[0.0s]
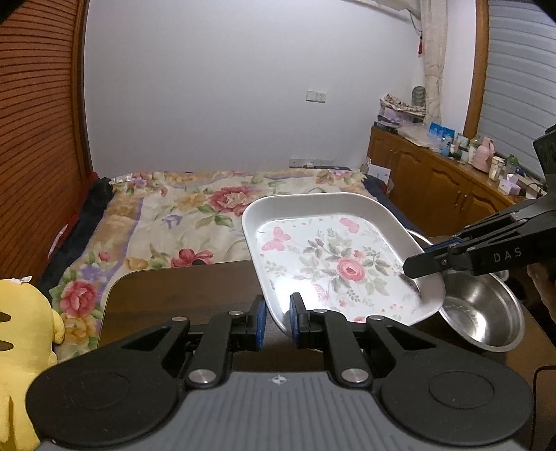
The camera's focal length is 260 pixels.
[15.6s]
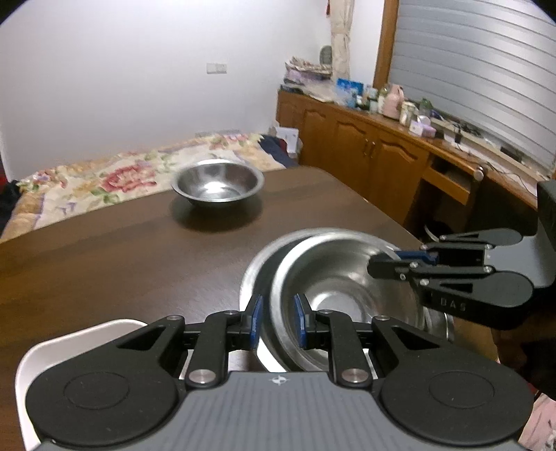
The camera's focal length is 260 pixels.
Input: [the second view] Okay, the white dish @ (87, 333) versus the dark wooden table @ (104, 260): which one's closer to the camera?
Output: That's the white dish.
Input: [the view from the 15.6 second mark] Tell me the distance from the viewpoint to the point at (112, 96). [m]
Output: I'd estimate 1.361 m.
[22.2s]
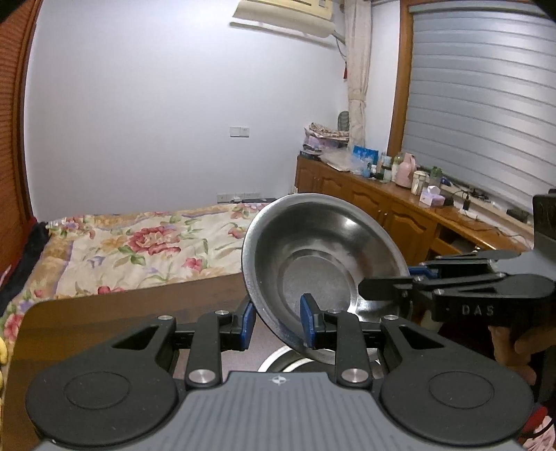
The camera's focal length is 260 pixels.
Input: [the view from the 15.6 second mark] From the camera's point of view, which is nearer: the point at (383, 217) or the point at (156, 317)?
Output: The nearer one is the point at (156, 317).
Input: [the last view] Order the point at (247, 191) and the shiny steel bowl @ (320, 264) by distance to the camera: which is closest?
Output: It looks like the shiny steel bowl @ (320, 264) is nearer.
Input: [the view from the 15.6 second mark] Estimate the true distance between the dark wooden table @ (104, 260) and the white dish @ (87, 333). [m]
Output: ~0.121 m
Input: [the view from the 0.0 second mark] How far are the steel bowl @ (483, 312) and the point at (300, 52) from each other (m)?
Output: Around 2.020 m.
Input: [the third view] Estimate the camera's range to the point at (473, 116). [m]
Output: That's 1.173 m.
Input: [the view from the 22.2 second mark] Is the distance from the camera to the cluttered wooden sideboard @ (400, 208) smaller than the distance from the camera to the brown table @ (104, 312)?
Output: no
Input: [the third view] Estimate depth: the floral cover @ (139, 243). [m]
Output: That's 1.049 m.
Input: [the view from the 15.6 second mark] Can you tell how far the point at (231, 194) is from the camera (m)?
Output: Maybe 0.378 m.
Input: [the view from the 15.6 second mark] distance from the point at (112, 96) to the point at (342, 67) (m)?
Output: The distance is about 1.775 m.
